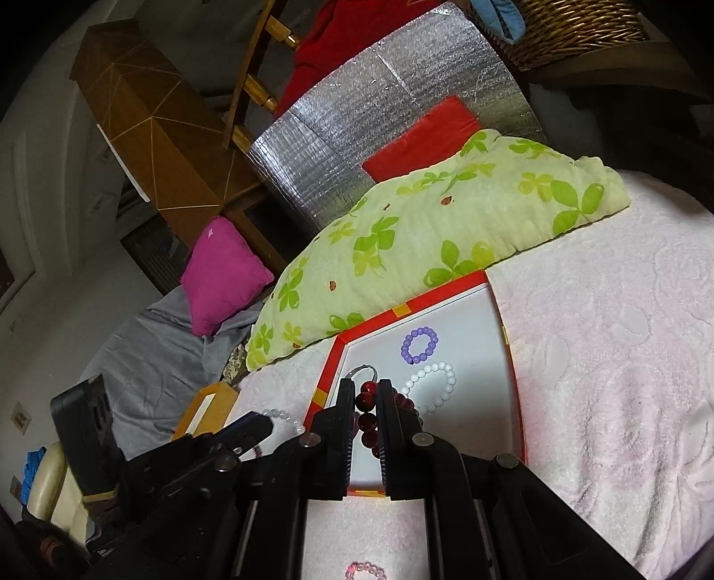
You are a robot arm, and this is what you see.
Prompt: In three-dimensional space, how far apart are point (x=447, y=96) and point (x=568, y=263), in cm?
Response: roughly 70.8 cm

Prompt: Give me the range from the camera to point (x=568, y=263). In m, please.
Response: roughly 0.278 m

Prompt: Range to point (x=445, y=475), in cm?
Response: roughly 6.0 cm

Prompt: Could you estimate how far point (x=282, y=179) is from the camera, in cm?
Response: roughly 98.5 cm

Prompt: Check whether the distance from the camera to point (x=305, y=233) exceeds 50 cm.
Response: yes

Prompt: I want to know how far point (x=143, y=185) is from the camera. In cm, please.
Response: roughly 88.5 cm

